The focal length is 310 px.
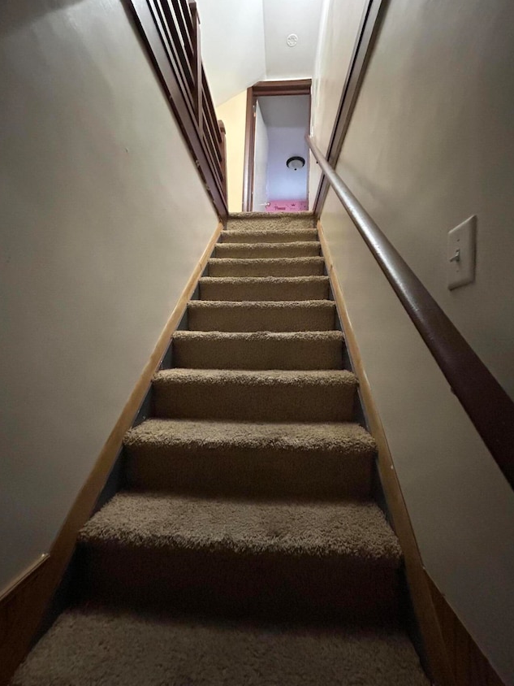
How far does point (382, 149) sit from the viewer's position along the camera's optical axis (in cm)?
103

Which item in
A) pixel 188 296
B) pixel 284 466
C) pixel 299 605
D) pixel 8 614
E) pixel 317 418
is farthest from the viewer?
pixel 188 296

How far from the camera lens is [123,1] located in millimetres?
1085

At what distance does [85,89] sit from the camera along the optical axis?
87 centimetres

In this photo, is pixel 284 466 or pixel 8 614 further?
pixel 284 466

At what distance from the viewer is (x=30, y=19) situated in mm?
672

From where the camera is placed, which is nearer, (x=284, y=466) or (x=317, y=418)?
(x=284, y=466)

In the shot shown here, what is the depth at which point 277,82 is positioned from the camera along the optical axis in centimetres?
418

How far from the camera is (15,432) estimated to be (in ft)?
2.07

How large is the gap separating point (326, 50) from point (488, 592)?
3.67 metres

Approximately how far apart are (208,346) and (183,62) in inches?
66.2

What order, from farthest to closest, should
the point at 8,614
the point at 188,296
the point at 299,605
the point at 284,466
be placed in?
the point at 188,296 → the point at 284,466 → the point at 299,605 → the point at 8,614

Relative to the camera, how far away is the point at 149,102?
50.8 inches

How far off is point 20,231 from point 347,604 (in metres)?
1.10

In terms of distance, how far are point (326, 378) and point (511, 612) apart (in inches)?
30.8

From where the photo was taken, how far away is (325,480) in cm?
97

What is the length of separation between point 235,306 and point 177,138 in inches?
36.1

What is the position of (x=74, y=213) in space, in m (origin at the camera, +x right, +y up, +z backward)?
(-0.47, 0.33, -0.81)

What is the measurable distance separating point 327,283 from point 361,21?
1113 mm

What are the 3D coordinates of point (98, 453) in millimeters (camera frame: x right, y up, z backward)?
(-451, -316, -898)

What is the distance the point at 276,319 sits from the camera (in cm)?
163

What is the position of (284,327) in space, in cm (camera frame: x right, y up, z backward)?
(14, 8, -163)

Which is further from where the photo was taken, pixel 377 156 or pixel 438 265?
pixel 377 156
